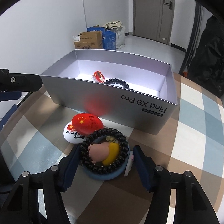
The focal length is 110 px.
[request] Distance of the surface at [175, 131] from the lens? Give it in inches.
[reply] Approximately 5.4 inches.
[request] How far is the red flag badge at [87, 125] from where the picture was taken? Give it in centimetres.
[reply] Roughly 12.2 centimetres.
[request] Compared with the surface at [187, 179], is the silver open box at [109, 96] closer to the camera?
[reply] No
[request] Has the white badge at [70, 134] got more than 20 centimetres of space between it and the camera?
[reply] No
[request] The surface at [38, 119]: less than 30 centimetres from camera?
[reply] Yes
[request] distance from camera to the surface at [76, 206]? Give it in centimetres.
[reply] Close to 7.8 centimetres.
